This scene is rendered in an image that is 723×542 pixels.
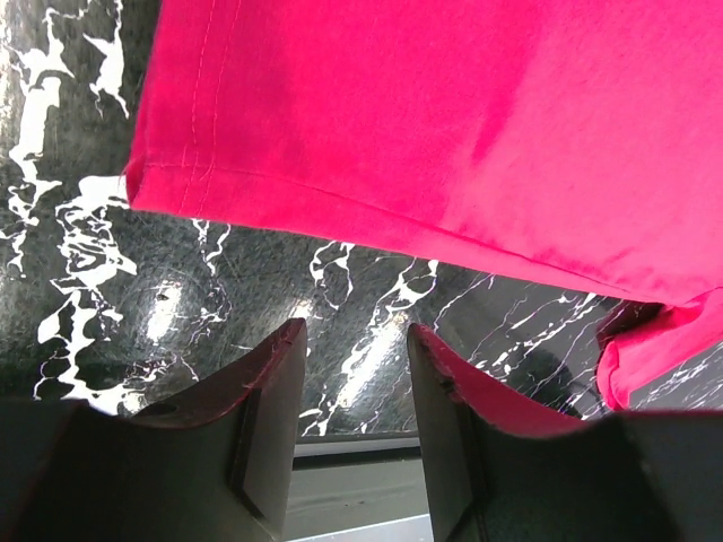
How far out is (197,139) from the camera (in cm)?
13.5

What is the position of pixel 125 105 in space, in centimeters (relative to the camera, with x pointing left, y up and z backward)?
(7.1, 5.1, -13.0)

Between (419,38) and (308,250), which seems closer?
(419,38)

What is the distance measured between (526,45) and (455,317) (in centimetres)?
15.2

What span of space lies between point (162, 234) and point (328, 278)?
0.075 m

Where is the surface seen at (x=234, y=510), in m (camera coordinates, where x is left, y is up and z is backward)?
(0.020, -0.036, -0.066)

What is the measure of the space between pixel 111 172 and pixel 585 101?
18.5 centimetres

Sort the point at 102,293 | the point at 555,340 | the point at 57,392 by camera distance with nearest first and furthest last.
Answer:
the point at 102,293 < the point at 57,392 < the point at 555,340

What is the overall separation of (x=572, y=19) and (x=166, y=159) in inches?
5.82

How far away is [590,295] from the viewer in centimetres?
30.6

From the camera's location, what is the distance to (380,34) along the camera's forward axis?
137 millimetres

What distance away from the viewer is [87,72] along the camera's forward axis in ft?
0.397

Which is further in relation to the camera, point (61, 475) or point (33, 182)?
point (33, 182)

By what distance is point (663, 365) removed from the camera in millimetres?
435

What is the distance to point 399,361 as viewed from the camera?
10.82 inches

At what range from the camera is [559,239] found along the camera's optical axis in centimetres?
24.2

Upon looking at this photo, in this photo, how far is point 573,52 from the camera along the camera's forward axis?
0.545 feet
